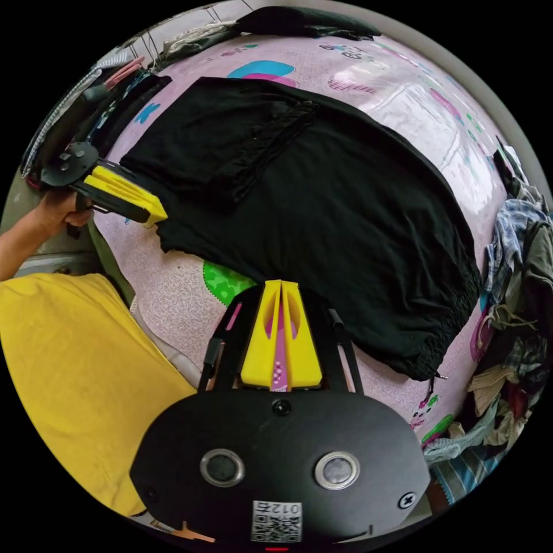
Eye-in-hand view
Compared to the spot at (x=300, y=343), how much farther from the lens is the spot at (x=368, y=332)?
about 84 mm
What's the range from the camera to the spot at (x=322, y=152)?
about 140 mm
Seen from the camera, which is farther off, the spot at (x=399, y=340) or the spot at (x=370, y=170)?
the spot at (x=399, y=340)
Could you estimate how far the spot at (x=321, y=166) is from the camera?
about 141 mm
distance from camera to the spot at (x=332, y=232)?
about 146 mm
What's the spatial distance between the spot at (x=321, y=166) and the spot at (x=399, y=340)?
about 218 mm
